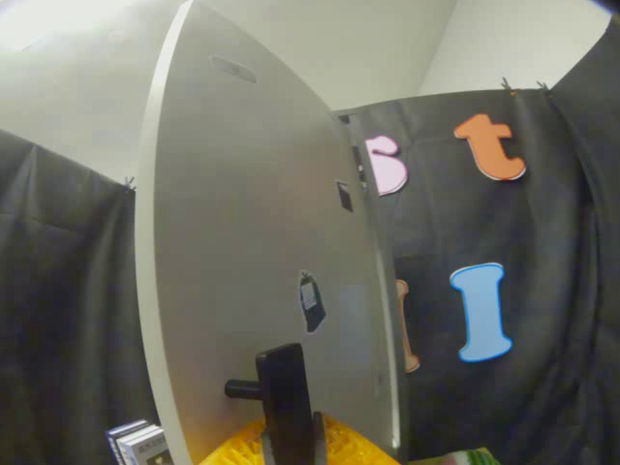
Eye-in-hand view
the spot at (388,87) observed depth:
239 cm
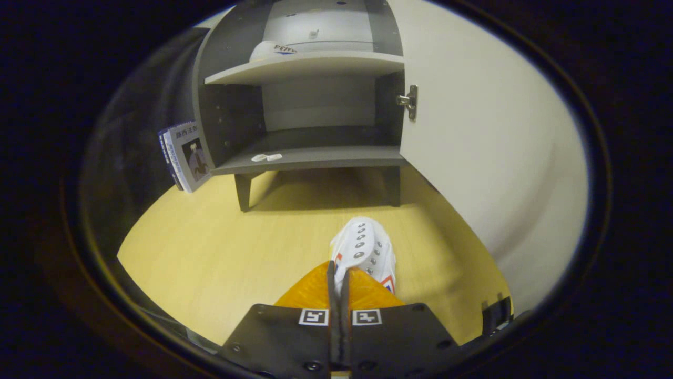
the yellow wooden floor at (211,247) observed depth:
26 cm
